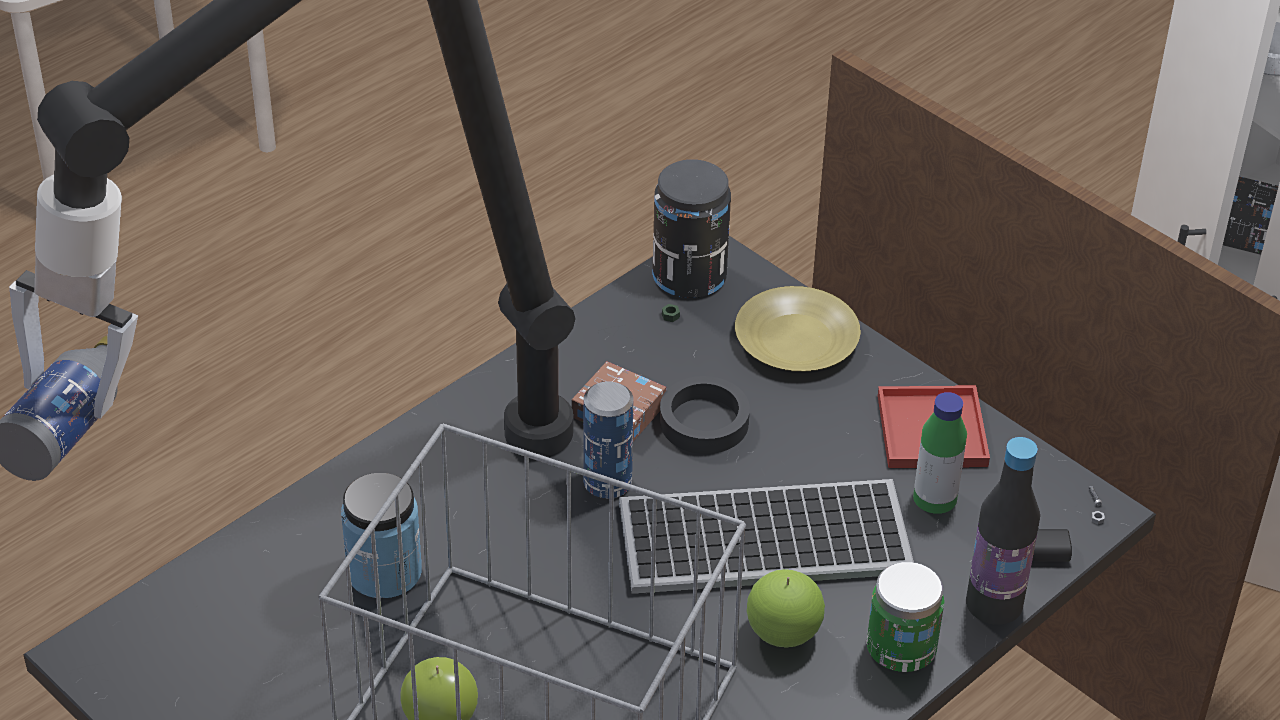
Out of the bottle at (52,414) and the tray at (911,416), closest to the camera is the bottle.
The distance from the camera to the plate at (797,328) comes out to 2.8 metres.
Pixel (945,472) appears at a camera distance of 2.6 metres.
